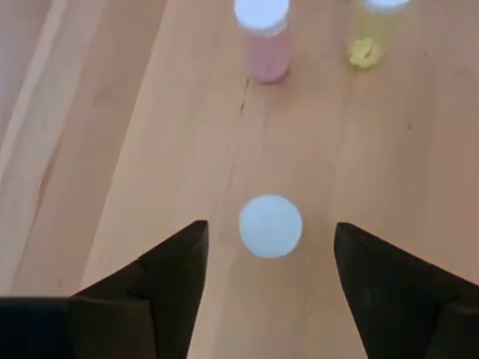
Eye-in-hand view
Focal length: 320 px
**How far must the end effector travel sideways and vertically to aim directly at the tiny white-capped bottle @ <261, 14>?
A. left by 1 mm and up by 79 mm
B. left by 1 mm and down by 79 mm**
A

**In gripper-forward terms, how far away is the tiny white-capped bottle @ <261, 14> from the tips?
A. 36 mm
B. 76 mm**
B

